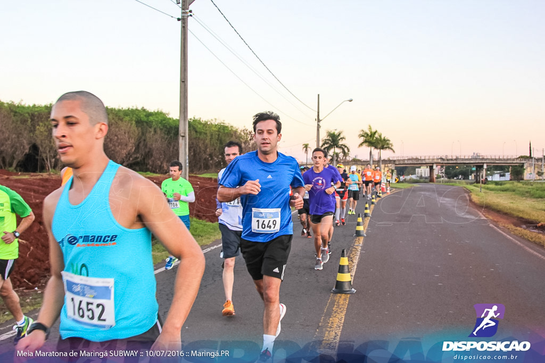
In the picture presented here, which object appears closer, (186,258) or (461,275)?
(186,258)

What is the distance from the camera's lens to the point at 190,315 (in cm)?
532

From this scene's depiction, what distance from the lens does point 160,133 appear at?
37.8m

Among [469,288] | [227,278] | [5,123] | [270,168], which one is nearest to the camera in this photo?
[270,168]

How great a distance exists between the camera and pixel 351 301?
6.00 metres

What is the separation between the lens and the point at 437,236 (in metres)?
12.1

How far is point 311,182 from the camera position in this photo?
880cm

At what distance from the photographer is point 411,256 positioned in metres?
9.32

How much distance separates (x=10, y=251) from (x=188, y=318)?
2.13 meters

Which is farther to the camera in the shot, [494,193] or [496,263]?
[494,193]

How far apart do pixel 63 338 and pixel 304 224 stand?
9400mm

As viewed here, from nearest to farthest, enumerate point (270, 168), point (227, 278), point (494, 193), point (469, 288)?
point (270, 168) → point (227, 278) → point (469, 288) → point (494, 193)

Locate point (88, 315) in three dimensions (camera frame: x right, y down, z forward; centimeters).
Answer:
(-81, 59, 196)

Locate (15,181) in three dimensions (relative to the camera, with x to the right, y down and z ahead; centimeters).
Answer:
(-913, 0, 1575)

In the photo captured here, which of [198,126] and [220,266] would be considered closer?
[220,266]

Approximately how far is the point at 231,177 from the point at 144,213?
8.82ft

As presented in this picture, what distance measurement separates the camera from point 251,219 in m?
4.46

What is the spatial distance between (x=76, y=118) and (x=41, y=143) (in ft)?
81.6

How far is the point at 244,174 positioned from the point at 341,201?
434 inches

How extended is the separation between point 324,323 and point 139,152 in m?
30.4

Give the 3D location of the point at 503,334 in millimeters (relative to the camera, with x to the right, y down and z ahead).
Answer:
(2465, 1638, 4734)

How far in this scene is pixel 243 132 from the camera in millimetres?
45812

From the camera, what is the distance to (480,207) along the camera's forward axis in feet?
77.0
